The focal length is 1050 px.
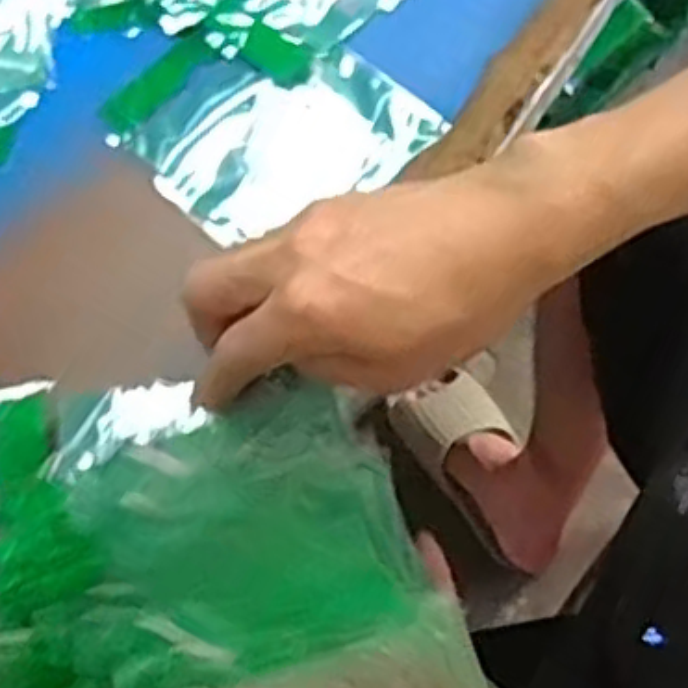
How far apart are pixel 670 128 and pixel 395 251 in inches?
4.27

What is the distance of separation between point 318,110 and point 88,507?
19.6 cm

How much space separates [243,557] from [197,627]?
0.027 metres

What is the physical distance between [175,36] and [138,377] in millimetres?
169

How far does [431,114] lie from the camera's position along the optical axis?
0.477 m

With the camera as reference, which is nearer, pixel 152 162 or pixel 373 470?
pixel 373 470

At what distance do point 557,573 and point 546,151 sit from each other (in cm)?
80.8

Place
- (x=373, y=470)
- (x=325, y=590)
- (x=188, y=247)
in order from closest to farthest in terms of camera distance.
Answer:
(x=325, y=590), (x=373, y=470), (x=188, y=247)

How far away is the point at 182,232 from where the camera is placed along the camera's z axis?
18.67 inches

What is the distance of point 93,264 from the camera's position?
1.579 feet

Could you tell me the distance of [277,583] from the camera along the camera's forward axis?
14.77 inches

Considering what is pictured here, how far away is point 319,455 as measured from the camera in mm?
421

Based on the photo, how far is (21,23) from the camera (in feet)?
1.715

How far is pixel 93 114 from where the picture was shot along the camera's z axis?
1.656ft

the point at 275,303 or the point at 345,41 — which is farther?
the point at 345,41

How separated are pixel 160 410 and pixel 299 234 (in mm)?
103

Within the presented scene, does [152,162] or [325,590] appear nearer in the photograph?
[325,590]

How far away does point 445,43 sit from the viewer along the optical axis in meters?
0.494

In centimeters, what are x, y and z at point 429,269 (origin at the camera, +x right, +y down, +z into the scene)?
(3.0, -2.7, 37.1)

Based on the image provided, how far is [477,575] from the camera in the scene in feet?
3.847

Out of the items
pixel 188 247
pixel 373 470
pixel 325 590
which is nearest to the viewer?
pixel 325 590

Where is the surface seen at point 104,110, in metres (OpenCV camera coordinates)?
(-0.113, -0.112, 0.503)

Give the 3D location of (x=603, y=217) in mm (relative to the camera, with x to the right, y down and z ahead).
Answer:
(91, -44, 359)
